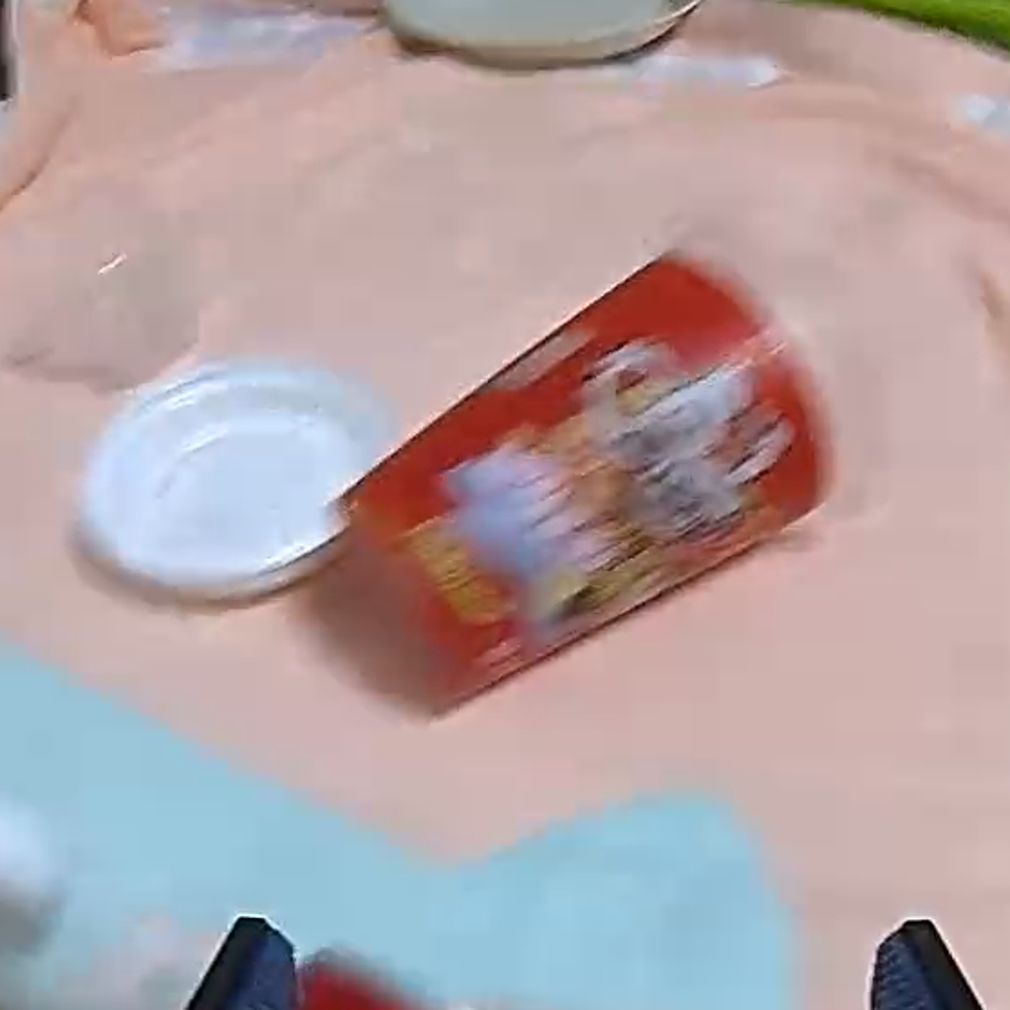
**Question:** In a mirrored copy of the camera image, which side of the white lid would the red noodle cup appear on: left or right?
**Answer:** left

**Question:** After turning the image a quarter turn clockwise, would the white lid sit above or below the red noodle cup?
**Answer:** above

